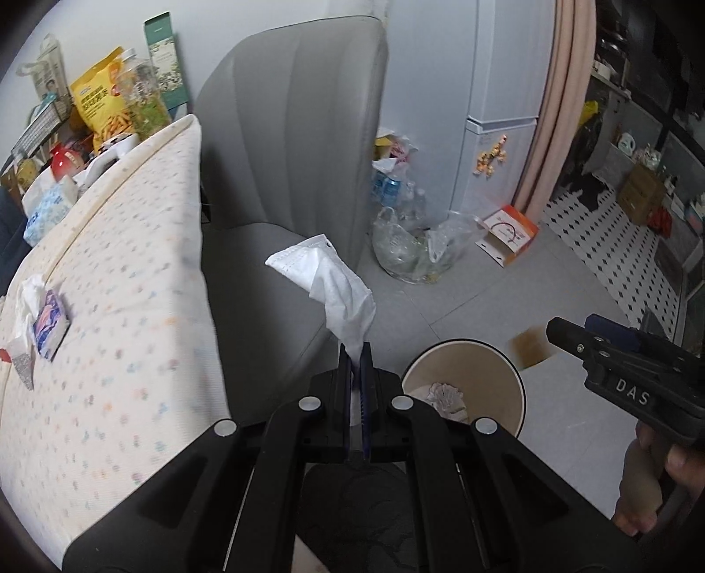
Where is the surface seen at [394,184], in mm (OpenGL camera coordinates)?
(148, 346, -897)

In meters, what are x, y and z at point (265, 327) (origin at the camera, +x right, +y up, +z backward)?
(-0.162, -0.082, -0.480)

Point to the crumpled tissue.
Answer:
(27,308)

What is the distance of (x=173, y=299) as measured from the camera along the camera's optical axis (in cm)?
16.1

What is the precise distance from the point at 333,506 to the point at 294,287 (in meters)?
0.394

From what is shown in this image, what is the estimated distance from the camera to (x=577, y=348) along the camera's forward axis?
121 mm

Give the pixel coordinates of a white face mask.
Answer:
(328, 281)

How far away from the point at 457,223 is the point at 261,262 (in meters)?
0.636

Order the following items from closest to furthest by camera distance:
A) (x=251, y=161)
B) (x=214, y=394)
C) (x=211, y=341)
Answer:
1. (x=214, y=394)
2. (x=211, y=341)
3. (x=251, y=161)

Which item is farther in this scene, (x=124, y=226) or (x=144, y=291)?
(x=124, y=226)

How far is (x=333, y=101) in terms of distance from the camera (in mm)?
329

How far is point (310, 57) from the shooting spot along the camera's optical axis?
338mm

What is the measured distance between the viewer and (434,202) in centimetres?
104.3

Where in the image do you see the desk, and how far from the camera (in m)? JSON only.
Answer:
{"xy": [132, 331], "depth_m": 0.143}

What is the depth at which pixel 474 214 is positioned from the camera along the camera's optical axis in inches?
39.83

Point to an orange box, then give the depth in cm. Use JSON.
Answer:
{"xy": [507, 233], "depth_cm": 101.7}

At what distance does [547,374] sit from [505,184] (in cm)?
79.0

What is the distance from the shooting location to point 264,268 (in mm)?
559

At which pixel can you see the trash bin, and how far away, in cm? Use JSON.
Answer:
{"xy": [520, 388], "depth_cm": 39.3}

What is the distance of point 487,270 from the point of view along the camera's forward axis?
41.33 inches

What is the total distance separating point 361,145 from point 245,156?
350 mm

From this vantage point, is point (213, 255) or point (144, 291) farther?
point (213, 255)
